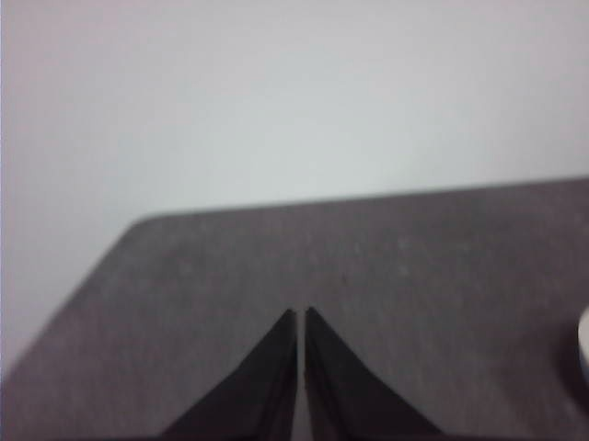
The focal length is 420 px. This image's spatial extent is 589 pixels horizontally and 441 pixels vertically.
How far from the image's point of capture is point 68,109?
663 millimetres

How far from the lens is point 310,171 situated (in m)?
0.728

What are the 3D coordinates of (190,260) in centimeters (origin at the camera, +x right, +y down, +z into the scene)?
(-15.7, 5.6, 59.1)

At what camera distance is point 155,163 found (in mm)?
706

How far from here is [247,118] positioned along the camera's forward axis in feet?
2.247

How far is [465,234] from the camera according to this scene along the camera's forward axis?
59.9 cm

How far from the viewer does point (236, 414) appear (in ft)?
0.238

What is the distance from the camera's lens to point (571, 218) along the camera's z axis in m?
0.621

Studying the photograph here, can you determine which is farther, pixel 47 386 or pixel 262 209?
pixel 262 209

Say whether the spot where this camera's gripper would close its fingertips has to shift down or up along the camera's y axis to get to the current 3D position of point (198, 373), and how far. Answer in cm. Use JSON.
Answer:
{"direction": "down", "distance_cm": 11.2}

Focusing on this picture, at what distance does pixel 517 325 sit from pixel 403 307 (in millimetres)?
111

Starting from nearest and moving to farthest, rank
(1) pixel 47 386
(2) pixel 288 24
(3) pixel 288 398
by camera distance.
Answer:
(3) pixel 288 398
(1) pixel 47 386
(2) pixel 288 24

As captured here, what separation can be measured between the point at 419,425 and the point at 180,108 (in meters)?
0.676

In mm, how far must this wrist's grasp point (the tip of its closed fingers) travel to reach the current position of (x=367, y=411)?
52

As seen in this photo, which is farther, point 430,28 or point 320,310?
point 430,28

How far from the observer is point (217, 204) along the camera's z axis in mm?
742

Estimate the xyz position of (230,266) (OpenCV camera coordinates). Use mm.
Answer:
(-96, 62, 563)

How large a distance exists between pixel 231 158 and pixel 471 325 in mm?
461

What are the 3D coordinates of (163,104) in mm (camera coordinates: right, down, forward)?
(-220, -187, 670)

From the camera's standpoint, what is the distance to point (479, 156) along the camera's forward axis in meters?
0.736

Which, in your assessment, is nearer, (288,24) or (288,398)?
(288,398)

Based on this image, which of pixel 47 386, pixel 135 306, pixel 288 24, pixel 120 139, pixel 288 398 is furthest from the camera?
pixel 120 139

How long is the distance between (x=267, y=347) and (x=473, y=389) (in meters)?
0.313

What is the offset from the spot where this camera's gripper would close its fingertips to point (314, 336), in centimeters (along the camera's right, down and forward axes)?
(0.2, -0.1, -2.1)

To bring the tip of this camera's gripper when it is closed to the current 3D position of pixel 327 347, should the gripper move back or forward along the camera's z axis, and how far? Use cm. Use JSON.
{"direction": "back", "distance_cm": 2.7}

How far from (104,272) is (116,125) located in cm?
24.8

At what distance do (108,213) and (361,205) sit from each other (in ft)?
1.453
